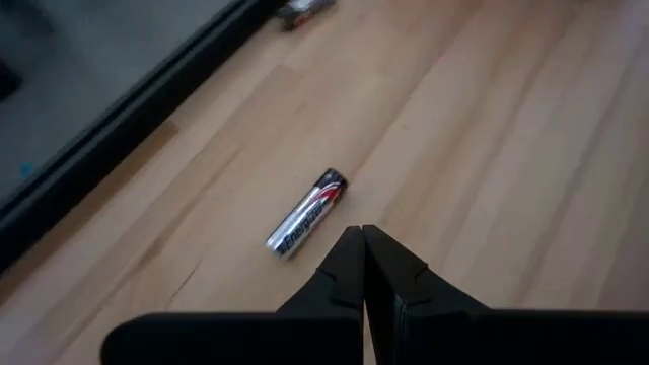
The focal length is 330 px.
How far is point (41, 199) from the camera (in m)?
0.179
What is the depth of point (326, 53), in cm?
22.1
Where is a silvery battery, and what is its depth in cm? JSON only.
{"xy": [307, 214], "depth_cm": 15.7}
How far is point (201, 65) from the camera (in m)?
0.222
